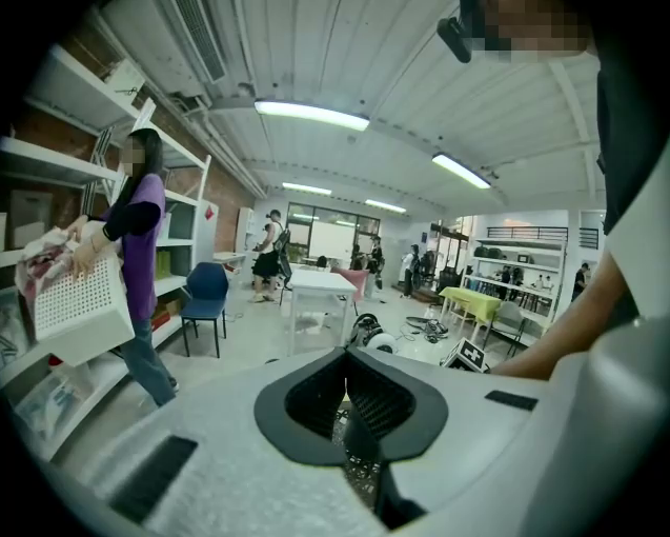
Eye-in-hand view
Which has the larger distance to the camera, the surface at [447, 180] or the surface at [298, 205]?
The surface at [298, 205]
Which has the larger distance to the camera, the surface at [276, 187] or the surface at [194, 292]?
The surface at [276, 187]
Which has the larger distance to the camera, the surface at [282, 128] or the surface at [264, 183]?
The surface at [264, 183]
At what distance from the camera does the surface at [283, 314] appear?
Approximately 2.4 metres
